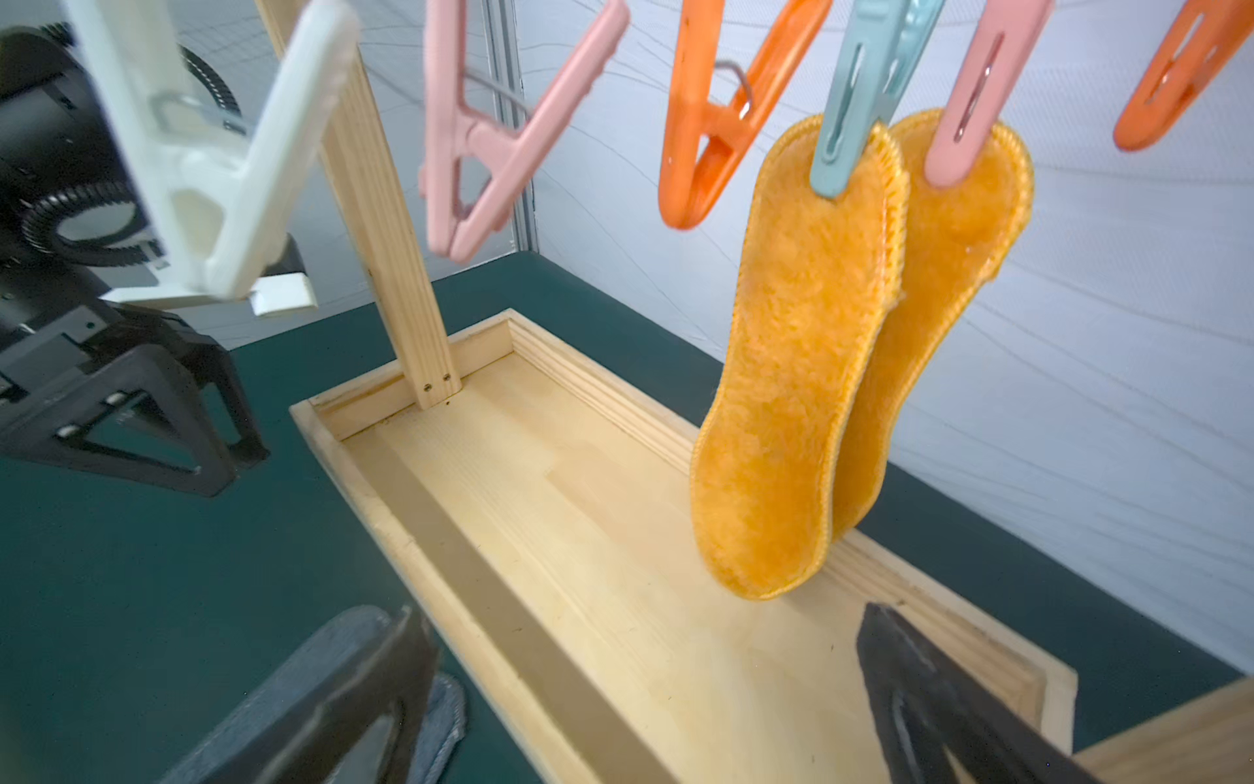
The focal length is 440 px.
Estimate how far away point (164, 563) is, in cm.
33.6
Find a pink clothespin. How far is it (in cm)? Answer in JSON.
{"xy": [977, 96], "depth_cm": 12.0}
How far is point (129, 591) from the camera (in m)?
0.319
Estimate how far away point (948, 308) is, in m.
0.170
